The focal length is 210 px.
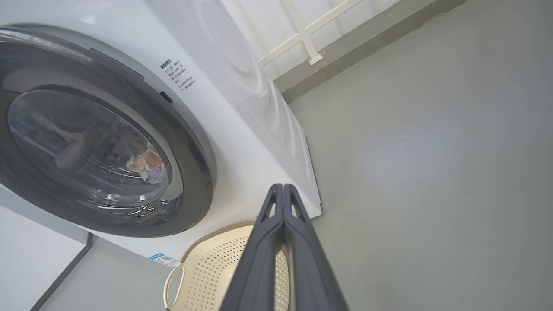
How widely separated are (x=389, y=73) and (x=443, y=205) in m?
0.561

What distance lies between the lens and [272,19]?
3.081 feet

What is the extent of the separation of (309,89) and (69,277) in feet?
6.139

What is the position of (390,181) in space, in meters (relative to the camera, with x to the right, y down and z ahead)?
(0.269, 0.065, 0.489)

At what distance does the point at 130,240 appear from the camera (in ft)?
1.913

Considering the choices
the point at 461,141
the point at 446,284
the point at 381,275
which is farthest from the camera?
the point at 461,141

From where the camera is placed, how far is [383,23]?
3.041 ft

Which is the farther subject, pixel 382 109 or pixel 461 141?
pixel 382 109

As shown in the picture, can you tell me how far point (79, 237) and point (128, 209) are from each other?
133.7 cm

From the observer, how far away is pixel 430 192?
42.2cm

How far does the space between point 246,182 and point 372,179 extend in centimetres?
31.1

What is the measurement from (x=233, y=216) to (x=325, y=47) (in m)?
0.991

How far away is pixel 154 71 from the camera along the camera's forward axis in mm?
299

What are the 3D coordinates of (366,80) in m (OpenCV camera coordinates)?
(0.360, -0.294, 0.831)

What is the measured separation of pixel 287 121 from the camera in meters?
0.610

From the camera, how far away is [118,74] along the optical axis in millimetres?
262

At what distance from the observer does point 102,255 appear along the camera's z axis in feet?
3.825

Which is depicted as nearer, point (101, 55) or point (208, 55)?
point (101, 55)

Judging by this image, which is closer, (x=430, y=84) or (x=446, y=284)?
(x=446, y=284)

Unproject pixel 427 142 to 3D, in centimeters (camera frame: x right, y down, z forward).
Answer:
(36.7, -2.8, 50.1)

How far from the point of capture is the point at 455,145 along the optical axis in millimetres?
455

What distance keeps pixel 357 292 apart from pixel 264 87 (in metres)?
0.496

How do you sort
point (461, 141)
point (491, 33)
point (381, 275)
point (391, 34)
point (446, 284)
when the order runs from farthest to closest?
point (391, 34) → point (491, 33) → point (461, 141) → point (381, 275) → point (446, 284)
